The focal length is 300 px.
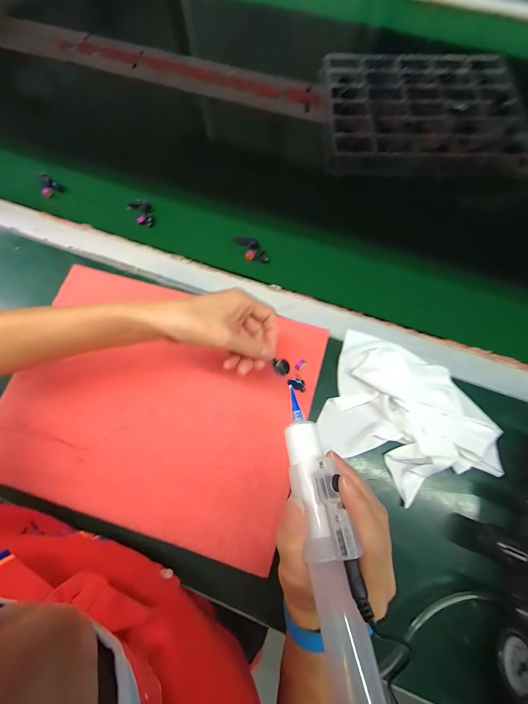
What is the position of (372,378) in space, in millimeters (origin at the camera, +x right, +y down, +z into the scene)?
(120, 29, 328)

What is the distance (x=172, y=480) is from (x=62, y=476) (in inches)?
4.81

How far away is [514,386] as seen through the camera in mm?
340

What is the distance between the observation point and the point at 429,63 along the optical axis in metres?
0.48

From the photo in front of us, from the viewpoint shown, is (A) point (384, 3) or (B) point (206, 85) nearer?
(B) point (206, 85)

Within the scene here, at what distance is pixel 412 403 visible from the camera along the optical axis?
0.31 meters

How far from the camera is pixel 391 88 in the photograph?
459mm

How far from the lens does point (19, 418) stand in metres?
0.34

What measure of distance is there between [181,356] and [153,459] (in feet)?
0.38

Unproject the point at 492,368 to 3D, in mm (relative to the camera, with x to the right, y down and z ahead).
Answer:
(265, 20, 344)

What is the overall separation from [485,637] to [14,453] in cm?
49.9

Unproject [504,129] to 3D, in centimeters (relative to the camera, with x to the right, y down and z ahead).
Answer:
(35.2, -32.5, 43.4)

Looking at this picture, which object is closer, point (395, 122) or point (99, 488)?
point (99, 488)

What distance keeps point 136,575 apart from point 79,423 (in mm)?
178

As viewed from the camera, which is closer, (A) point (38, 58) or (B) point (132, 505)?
(B) point (132, 505)

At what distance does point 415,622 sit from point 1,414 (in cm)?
46.9

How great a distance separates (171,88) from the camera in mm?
509

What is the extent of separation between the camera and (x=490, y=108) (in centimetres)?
44.7

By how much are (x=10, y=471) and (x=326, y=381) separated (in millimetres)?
362

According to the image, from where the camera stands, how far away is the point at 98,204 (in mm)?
425

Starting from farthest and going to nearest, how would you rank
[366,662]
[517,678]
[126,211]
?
[126,211] → [517,678] → [366,662]

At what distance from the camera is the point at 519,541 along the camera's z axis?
26.3 centimetres

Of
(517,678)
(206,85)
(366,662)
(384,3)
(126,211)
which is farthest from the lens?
(384,3)
